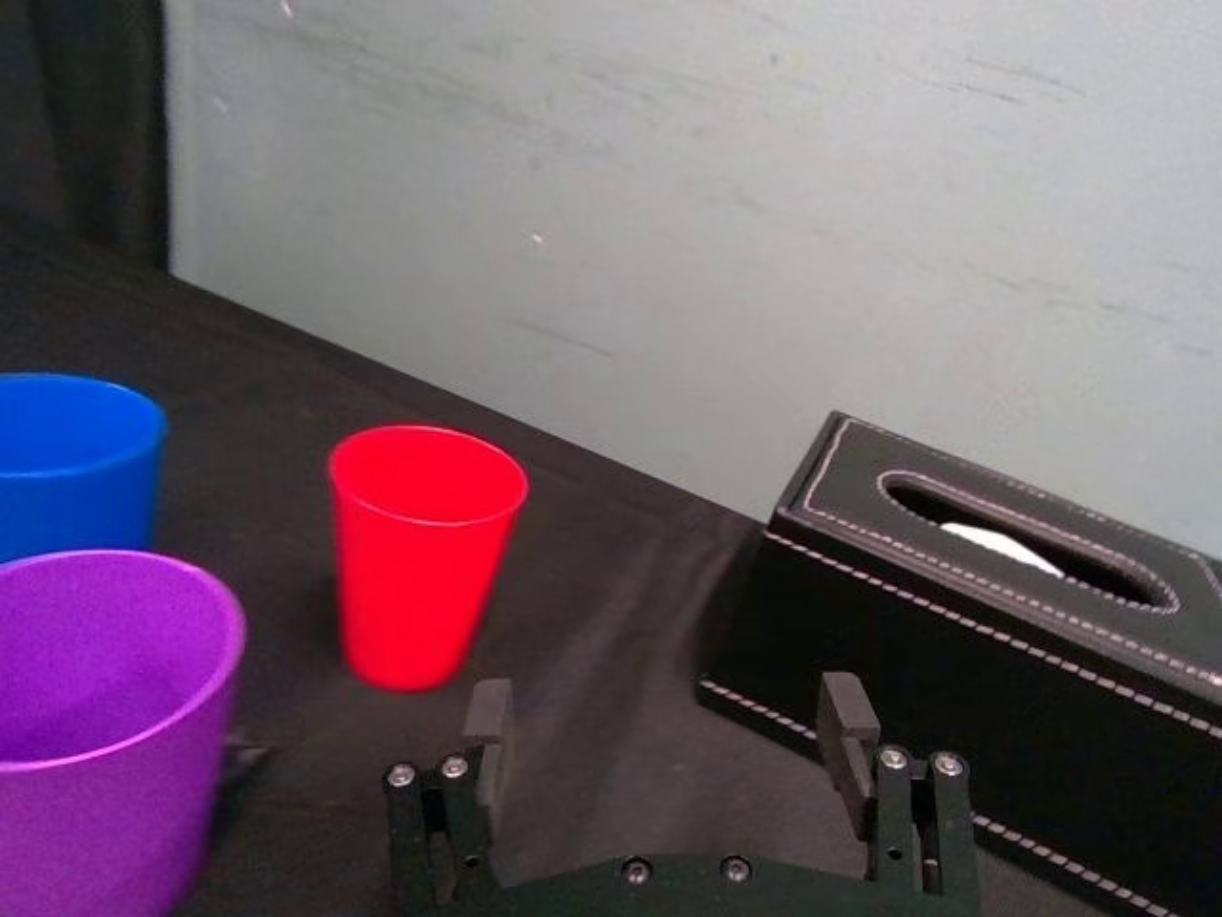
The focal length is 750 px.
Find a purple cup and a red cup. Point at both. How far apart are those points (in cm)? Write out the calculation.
Purple cup: pixel (107, 725), depth ≈ 20.3 cm
Red cup: pixel (422, 554), depth ≈ 23.2 cm
Offset in the image plane ≈ 9.0 cm
Depth offset = 23.2 - 20.3 = 2.9 cm
Distance = √(offset in the image plane² + depth offset²) = √(9.0² + 2.9²) = 9.5 cm
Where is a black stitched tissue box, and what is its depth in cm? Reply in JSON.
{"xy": [993, 631], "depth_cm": 24.5}
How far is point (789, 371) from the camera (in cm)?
70.4
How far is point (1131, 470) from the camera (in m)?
0.630
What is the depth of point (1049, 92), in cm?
55.8
